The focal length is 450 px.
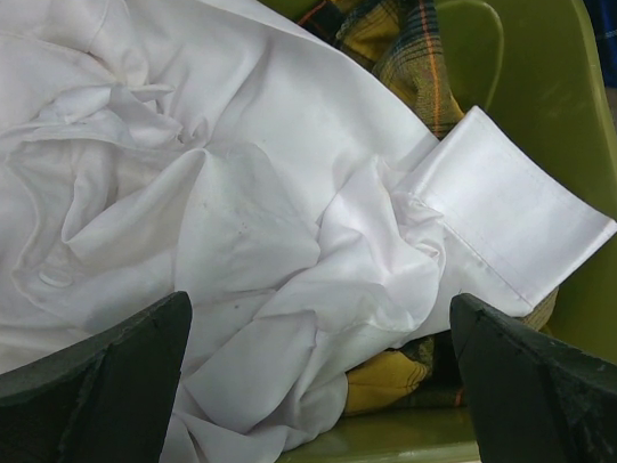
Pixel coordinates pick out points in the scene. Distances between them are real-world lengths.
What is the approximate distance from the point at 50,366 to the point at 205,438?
0.226ft

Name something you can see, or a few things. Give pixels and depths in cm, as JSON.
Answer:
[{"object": "yellow-and-black plaid shirt", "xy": [387, 25], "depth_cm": 29.0}, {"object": "white shirt", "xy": [177, 202], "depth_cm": 16.1}]

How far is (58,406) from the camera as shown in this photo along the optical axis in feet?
0.248

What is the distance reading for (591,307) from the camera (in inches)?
8.43

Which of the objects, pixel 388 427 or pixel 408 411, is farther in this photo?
pixel 408 411

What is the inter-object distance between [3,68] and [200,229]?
4.80 inches

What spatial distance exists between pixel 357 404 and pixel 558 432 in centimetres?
14.6

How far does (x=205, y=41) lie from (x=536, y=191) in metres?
0.193

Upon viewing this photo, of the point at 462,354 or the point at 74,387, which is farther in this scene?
the point at 462,354

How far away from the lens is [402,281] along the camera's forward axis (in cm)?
22.0

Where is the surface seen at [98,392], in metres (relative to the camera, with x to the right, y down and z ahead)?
(-0.042, 0.033, 0.089)

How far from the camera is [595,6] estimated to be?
23.5 cm

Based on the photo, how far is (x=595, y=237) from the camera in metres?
0.204

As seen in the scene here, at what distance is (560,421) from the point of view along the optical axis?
78mm

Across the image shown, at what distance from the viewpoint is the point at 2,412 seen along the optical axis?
0.063m

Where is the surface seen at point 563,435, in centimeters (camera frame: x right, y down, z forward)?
(4.6, 3.7, 7.7)

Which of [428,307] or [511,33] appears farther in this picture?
[511,33]

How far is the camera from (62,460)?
76 millimetres
